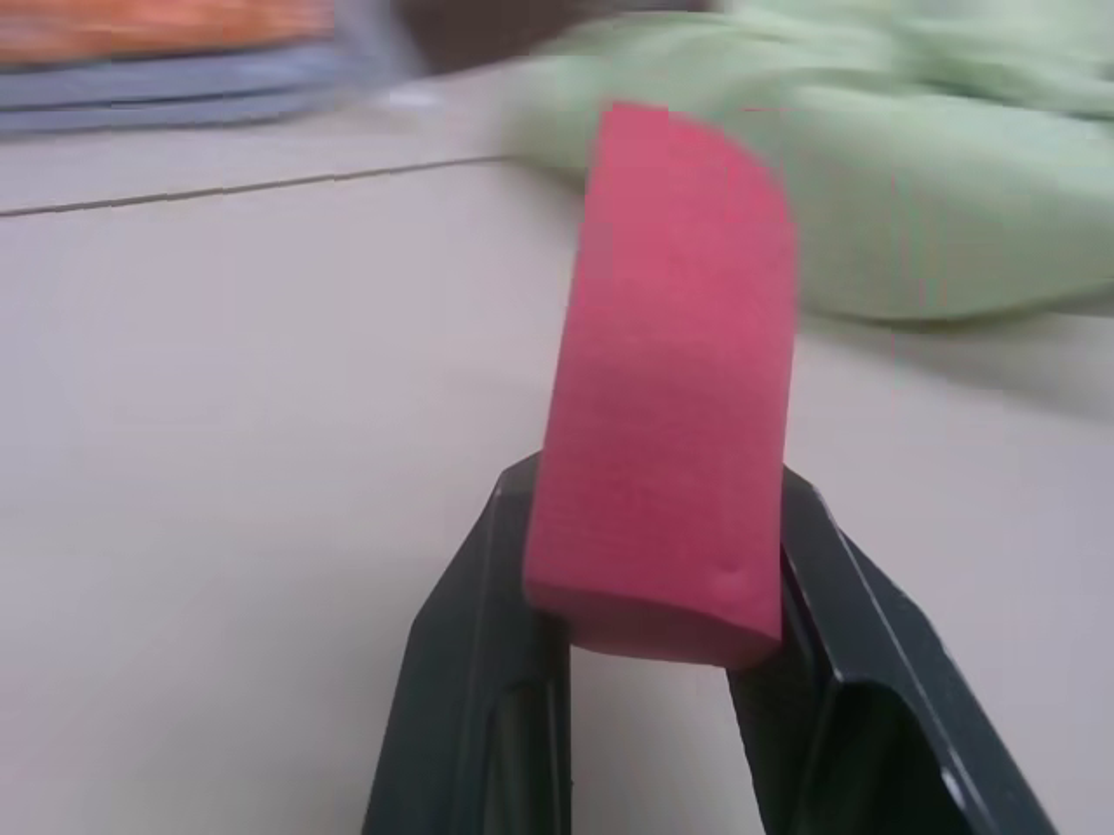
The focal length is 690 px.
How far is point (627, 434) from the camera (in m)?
0.06
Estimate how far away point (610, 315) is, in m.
0.07
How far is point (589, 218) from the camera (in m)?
0.07
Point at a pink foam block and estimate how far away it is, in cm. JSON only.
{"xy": [651, 552], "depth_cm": 5.8}
